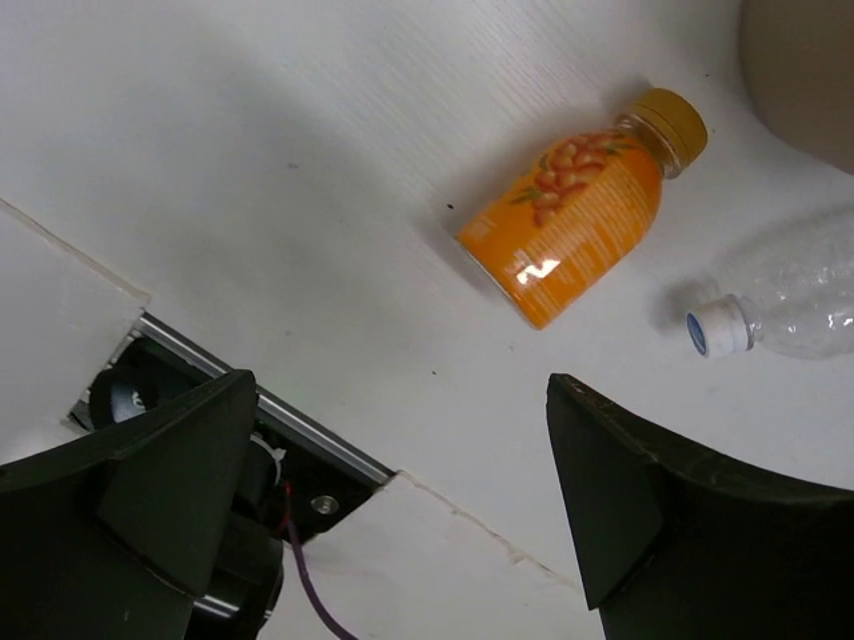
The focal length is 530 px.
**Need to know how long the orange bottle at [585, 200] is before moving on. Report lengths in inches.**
4.8

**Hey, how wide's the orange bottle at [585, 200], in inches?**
2.4

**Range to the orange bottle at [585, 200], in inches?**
9.0

